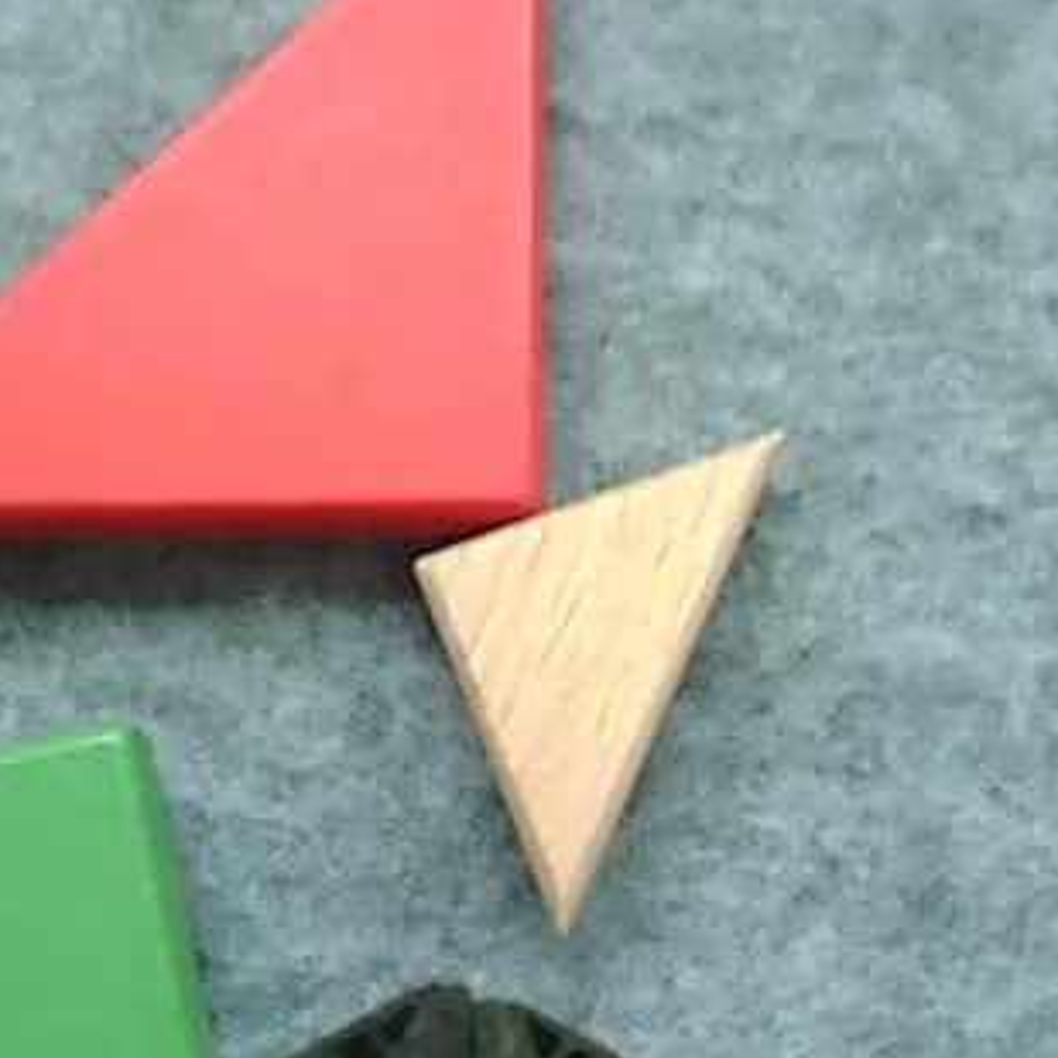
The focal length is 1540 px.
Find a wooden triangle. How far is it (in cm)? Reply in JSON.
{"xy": [576, 607], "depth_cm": 13.1}
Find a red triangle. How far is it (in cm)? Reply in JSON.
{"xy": [285, 340], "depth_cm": 13.6}
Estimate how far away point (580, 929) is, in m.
0.14
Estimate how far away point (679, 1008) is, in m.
0.14
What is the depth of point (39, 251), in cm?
14.8
